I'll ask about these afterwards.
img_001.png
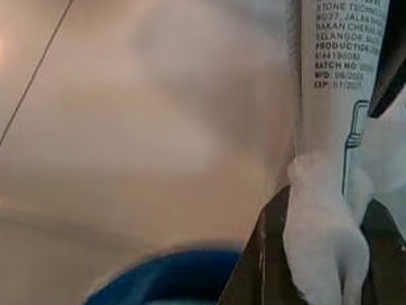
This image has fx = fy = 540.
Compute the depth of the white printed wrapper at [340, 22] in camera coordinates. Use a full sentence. Seen from the camera, the white printed wrapper at [340, 22] lies at a depth of 7.6 cm.
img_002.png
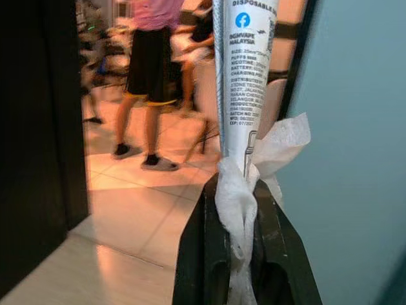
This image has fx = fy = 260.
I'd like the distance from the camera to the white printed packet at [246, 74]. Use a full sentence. The white printed packet at [246, 74] lies at roughly 8.3 cm from the camera.
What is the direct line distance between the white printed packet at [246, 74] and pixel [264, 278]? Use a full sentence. Measured point to point, the white printed packet at [246, 74] and pixel [264, 278] are 5.9 cm apart.
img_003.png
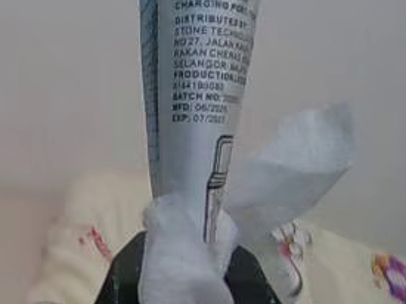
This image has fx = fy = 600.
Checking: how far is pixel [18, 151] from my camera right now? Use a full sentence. The picture puts pixel [18, 151] at a depth of 86.2 cm.
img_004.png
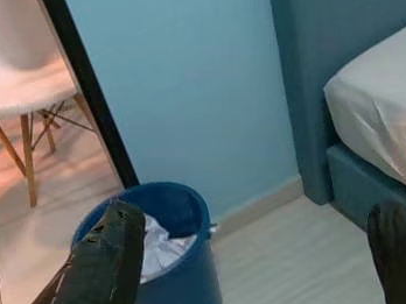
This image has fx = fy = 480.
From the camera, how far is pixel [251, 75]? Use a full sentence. The camera is separated from pixel [251, 75] by 106.0 cm.
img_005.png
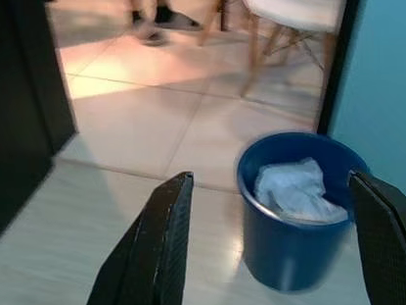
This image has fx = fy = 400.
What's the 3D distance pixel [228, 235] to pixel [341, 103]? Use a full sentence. A straight line from pixel [228, 235] to pixel [341, 103] would be 44.9 cm long.
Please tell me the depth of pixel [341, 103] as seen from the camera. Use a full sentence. The distance from the camera to pixel [341, 103] is 85.2 cm.
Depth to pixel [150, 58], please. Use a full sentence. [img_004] In camera coordinates, pixel [150, 58] has a depth of 95.1 cm.
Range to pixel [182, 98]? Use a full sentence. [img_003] Pixel [182, 98] is at a depth of 8.7 cm.
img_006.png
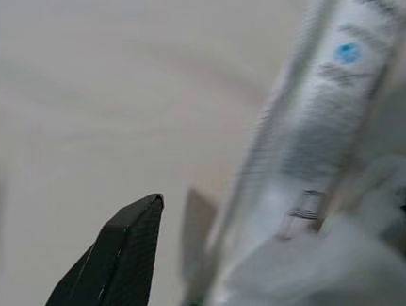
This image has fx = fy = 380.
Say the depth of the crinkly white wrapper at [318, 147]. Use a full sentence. Relative to the camera, the crinkly white wrapper at [318, 147] sits at a depth of 9.1 cm.
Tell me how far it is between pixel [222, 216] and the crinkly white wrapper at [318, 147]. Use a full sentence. Measured point to point, pixel [222, 216] and the crinkly white wrapper at [318, 147] are 3.2 cm apart.
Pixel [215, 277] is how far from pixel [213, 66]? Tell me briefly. Straight-line distance, pixel [213, 66] to pixel [215, 277]: 6.4 cm.
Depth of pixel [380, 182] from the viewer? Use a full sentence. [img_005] The distance between the lens and pixel [380, 182] is 9.7 cm.
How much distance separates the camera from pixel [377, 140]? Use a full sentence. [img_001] The z-distance from the camera to pixel [377, 140] is 8.9 cm.
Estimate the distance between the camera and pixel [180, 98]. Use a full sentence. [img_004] From the lens, pixel [180, 98] is about 101.8 cm away.
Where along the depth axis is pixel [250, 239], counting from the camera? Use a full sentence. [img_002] From the lens, pixel [250, 239] is about 7.2 cm away.
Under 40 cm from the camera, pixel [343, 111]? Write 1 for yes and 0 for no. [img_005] 0
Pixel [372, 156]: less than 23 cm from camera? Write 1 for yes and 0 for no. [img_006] 1
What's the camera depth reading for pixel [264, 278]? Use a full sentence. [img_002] Relative to the camera, pixel [264, 278] sits at a depth of 6.8 cm.
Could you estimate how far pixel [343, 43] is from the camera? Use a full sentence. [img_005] Pixel [343, 43] is at a depth of 77.8 cm.
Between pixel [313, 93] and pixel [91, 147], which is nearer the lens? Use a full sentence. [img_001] Between pixel [91, 147] and pixel [313, 93], the one that comes first in depth is pixel [313, 93].
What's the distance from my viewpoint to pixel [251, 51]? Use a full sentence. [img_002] The distance between the camera and pixel [251, 51] comes out to 8.2 cm.
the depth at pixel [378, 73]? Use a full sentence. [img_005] From where the picture was taken, pixel [378, 73] is about 78.1 cm away.
